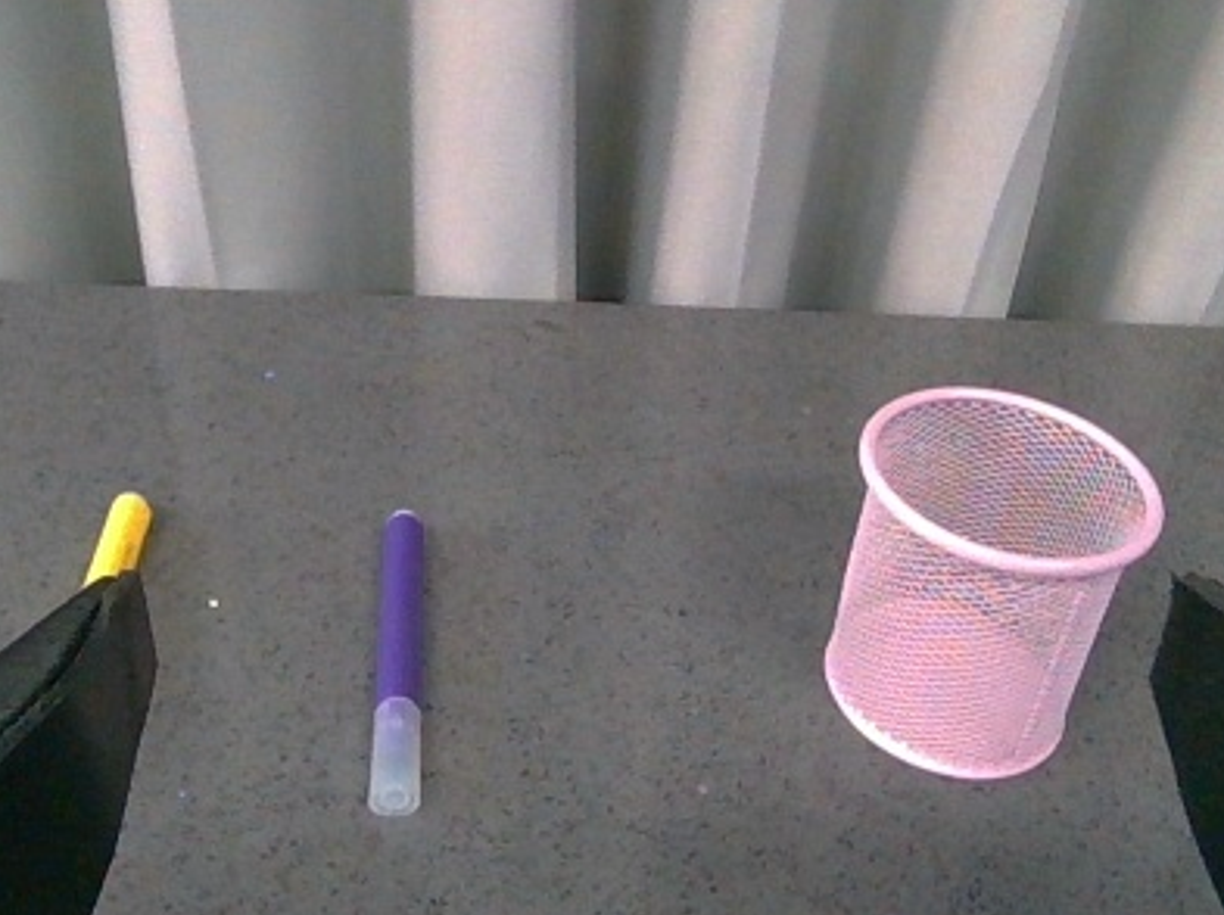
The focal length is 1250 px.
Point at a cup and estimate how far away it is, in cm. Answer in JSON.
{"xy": [995, 580], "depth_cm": 35.1}
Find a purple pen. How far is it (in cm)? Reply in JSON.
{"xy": [397, 661], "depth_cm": 42.5}
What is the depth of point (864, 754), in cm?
40.5
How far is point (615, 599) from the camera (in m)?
0.466
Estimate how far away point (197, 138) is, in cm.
61.0
